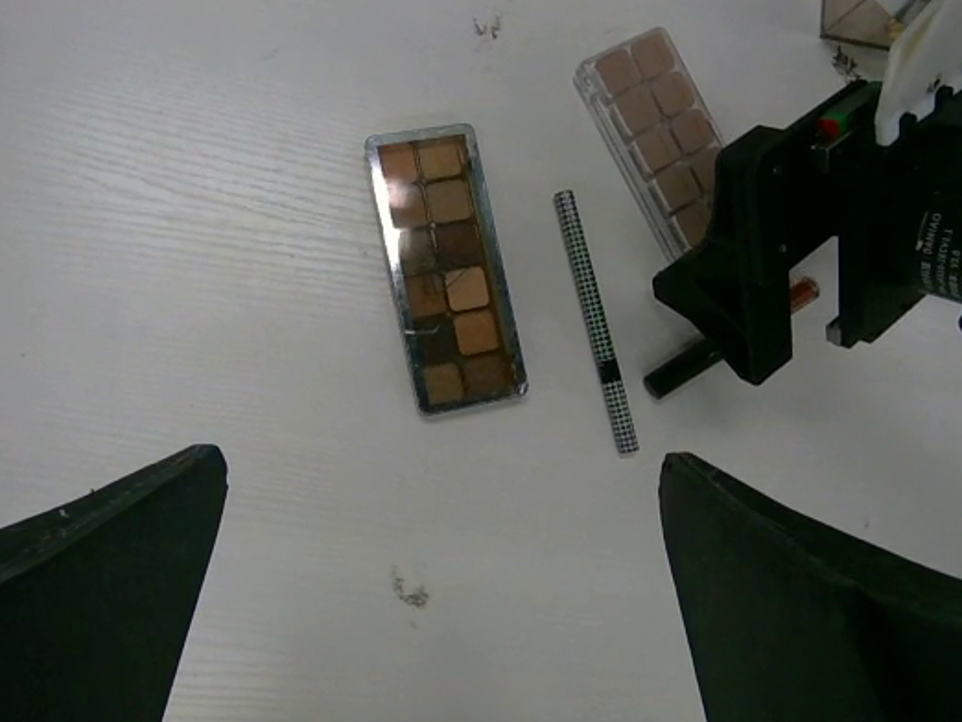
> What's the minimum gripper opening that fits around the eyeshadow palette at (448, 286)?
5.2 cm
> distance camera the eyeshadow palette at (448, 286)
33.1 cm
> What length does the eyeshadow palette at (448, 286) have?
12.8 cm
